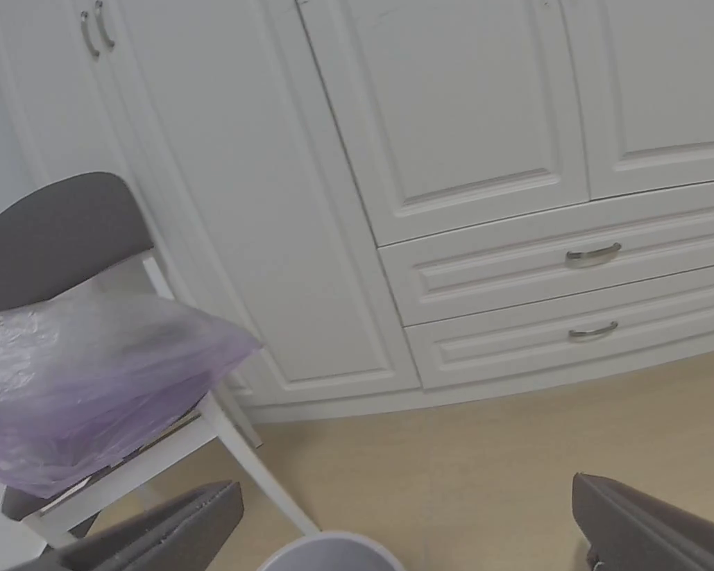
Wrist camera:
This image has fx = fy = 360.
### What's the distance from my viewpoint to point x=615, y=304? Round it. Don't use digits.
Sixty-two centimetres.

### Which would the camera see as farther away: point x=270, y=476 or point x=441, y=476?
Point x=441, y=476.

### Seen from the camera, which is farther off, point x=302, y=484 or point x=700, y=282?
Point x=302, y=484.

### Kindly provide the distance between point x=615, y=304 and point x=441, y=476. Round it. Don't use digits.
Fifty-one centimetres.

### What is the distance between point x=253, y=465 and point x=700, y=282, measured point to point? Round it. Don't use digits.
Ninety-three centimetres.

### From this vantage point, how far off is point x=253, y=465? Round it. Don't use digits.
Fifty-three centimetres.

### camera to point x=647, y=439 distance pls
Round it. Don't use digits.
Fifty-four centimetres.

